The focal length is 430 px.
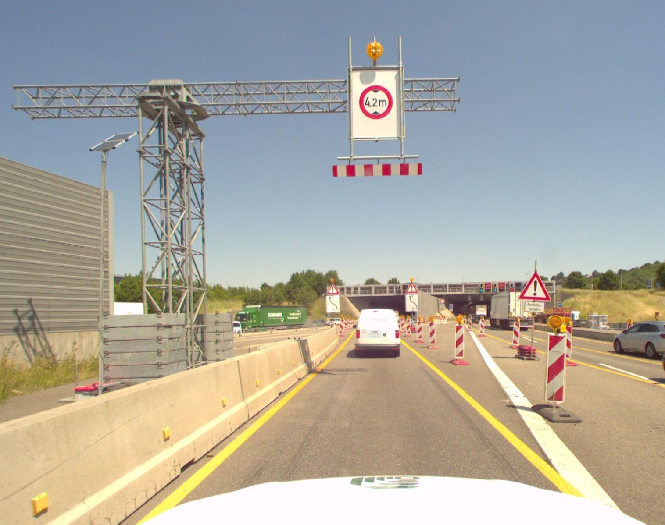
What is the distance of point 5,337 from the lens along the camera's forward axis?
479 inches

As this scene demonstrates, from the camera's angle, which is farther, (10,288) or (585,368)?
(10,288)

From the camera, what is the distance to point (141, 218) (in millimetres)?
9523

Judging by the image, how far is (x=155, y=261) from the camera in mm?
9895

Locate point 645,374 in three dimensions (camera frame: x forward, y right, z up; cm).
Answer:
(1024, 840, -292)

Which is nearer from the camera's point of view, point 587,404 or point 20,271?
point 587,404

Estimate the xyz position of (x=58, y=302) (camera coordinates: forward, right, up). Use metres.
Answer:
(13.60, -8.01, -1.26)

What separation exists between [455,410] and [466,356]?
9651 millimetres

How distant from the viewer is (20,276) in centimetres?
1273

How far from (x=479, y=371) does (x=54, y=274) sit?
12650mm

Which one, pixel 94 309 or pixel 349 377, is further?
pixel 94 309

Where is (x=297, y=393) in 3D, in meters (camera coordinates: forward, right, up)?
(8.34, -0.66, -2.59)

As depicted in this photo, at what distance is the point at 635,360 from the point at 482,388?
9.44m

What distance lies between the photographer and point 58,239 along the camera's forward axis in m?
13.8

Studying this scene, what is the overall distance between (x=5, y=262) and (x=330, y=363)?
9.20 m

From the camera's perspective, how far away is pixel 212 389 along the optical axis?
5.25 meters

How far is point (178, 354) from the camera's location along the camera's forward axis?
8633 mm

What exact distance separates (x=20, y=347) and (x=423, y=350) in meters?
13.8

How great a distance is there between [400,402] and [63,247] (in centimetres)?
1171

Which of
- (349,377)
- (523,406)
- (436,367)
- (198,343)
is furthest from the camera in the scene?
(436,367)

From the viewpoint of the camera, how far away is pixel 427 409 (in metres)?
6.53

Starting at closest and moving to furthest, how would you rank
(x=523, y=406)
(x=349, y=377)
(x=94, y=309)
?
1. (x=523, y=406)
2. (x=349, y=377)
3. (x=94, y=309)

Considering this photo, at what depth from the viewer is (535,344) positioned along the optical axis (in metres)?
22.3
